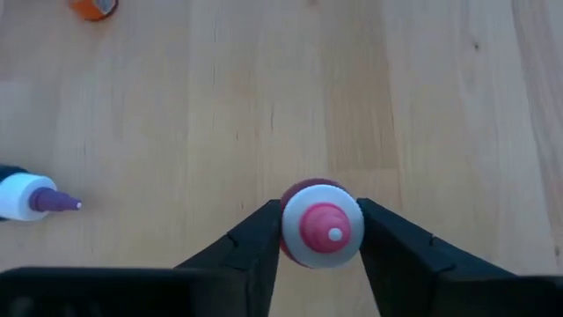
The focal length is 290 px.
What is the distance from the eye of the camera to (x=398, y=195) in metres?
0.187

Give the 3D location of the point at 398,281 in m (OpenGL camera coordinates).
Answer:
(0.029, -0.030, -0.072)

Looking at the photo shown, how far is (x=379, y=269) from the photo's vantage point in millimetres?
83

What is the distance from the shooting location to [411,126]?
19.5 centimetres

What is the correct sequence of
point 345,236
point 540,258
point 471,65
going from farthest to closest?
point 471,65
point 540,258
point 345,236

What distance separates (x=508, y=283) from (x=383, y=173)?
0.154 m

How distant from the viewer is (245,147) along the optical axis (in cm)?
19.4

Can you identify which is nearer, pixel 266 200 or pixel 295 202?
pixel 295 202

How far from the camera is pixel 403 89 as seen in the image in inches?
7.84

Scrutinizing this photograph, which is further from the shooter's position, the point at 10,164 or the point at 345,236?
the point at 10,164

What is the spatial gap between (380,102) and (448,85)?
0.164 ft

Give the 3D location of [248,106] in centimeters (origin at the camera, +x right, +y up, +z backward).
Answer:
(-2.5, 3.8, -19.9)

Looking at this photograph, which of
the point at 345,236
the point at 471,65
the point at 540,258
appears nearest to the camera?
the point at 345,236

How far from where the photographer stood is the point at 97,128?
197 millimetres

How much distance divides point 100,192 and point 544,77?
0.318 metres

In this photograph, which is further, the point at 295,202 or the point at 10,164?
the point at 10,164

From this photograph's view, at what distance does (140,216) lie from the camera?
0.614 ft

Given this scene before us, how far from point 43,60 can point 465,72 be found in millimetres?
305

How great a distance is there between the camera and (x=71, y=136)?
0.645ft

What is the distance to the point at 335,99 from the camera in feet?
0.652

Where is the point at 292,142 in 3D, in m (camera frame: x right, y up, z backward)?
(0.006, 0.013, -0.194)

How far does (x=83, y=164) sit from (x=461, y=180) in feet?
0.839

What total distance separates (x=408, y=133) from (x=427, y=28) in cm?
8.1
